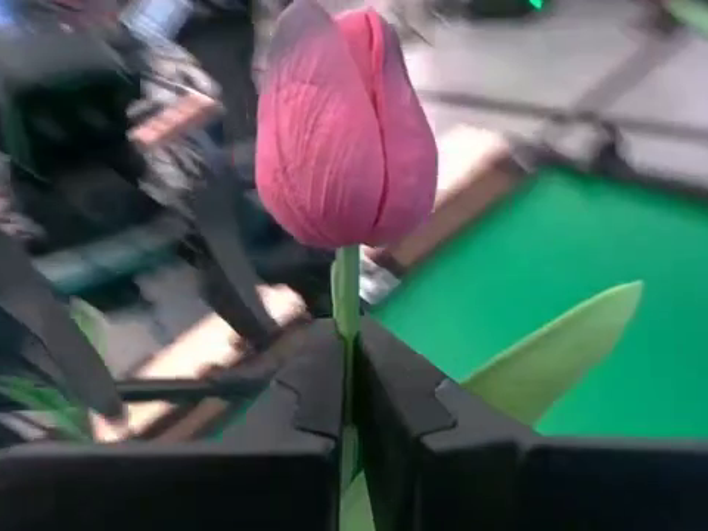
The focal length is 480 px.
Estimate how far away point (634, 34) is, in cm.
243.7
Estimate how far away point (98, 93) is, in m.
0.185
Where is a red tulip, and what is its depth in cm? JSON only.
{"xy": [344, 126], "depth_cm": 8.8}
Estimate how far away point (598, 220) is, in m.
0.557
